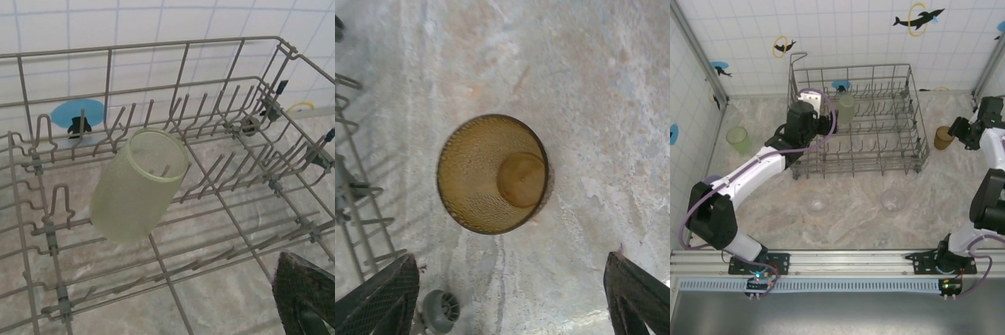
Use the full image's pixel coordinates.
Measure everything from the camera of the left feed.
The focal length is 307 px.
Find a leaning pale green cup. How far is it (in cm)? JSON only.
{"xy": [139, 183], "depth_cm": 25.8}
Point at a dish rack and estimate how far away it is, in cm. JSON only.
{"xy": [108, 55], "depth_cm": 40.3}
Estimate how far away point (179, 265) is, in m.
0.37
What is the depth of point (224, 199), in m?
0.44
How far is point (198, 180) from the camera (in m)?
0.46
